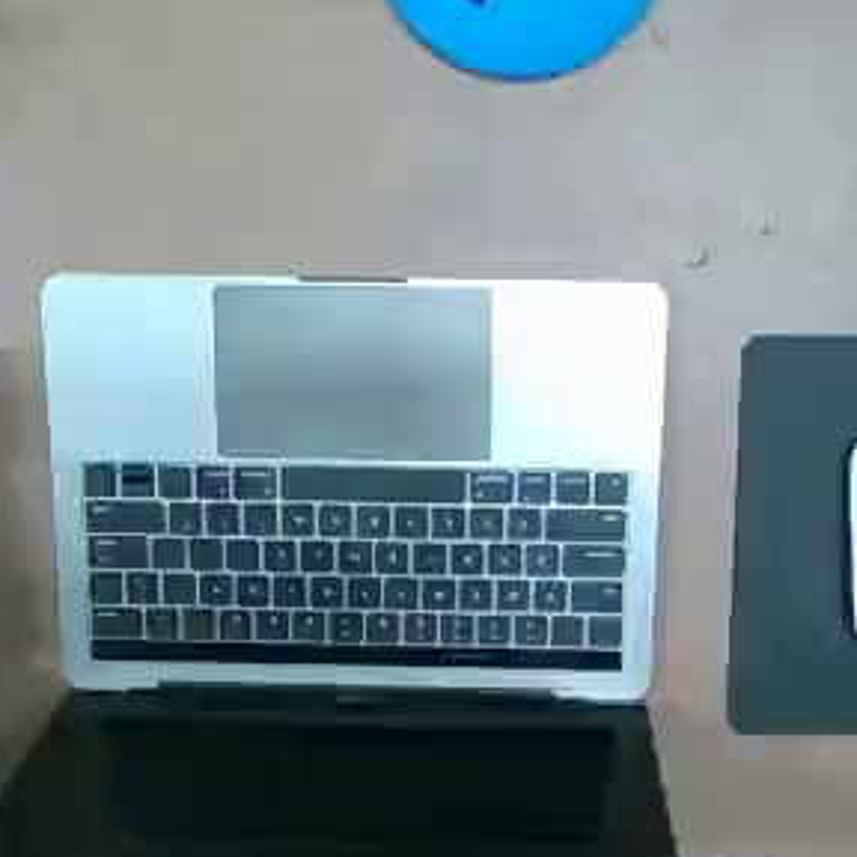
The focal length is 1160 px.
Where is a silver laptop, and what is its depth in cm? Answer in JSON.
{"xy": [382, 483], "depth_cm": 57.8}
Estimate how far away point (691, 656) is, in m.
0.60
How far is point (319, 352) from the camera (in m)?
0.56
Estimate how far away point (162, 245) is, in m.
0.56
